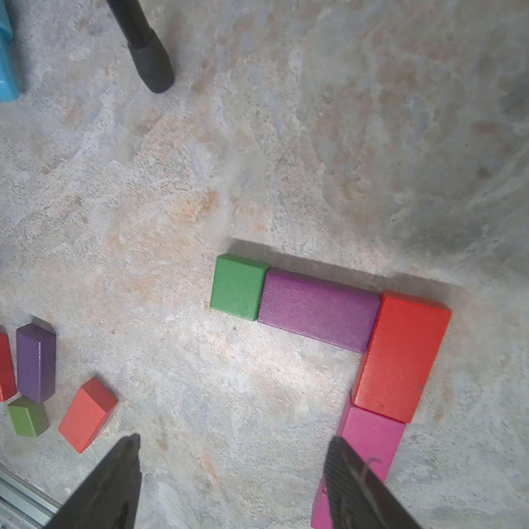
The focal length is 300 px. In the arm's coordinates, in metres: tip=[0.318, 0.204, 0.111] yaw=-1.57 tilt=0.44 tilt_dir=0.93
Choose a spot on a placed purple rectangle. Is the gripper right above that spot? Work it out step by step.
Placed purple rectangle: pixel (318, 309)
Going straight down, the gripper lands at: (289, 331)
Gap right in the image ≈ 0.018 m
Gap up in the image ≈ 0.020 m
Image right, in the arm's axes = (cos(yaw), sin(yaw)) = (cos(-1.57), sin(-1.57)) = (0.001, -1.000)
Image up, in the arm's axes = (-sin(yaw), cos(yaw)) = (1.000, 0.001)
Move = gap right × image right + gap up × image up = 0.018 × (0.001, -1.000) + 0.020 × (1.000, 0.001) = (0.020, -0.018) m
New position = tip + move = (0.318, 0.204) + (0.020, -0.018) = (0.338, 0.186) m
Distance to move = √(0.020² + (-0.018)²) = 0.027 m
Lined up (within 0.02 m)? 0.027 ≥ 0.02, so no
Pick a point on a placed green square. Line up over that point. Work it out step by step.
Placed green square: pixel (239, 285)
Going straight down, the gripper lands at: (289, 331)
Gap right in the image ≈ -0.028 m
Gap up in the image ≈ 0.029 m
Image right, in the arm's axes = (cos(yaw), sin(yaw)) = (cos(-1.57), sin(-1.57)) = (0.001, -1.000)
Image up, in the arm's axes = (-sin(yaw), cos(yaw)) = (1.000, 0.001)
Move = gap right × image right + gap up × image up = -0.028 × (0.001, -1.000) + 0.029 × (1.000, 0.001) = (0.029, 0.028) m
New position = tip + move = (0.318, 0.204) + (0.029, 0.028) = (0.347, 0.232) m
Distance to move = √(0.029² + 0.028²) = 0.040 m
Lined up to begin with (within 0.02 m)? 0.040 ≥ 0.02, so no
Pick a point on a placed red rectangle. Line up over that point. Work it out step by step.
Placed red rectangle: pixel (402, 355)
Going straight down, the gripper lands at: (289, 331)
Gap right in the image ≈ 0.060 m
Gap up in the image ≈ 0.002 m
Image right, in the arm's axes = (cos(yaw), sin(yaw)) = (cos(-1.57), sin(-1.57)) = (0.001, -1.000)
Image up, in the arm's axes = (-sin(yaw), cos(yaw)) = (1.000, 0.001)
Move = gap right × image right + gap up × image up = 0.060 × (0.001, -1.000) + 0.002 × (1.000, 0.001) = (0.002, -0.060) m
New position = tip + move = (0.318, 0.204) + (0.002, -0.060) = (0.320, 0.144) m
Distance to move = √(0.002² + (-0.060)²) = 0.060 m
Lined up to begin with (within 0.02 m)? 0.060 ≥ 0.02, so no
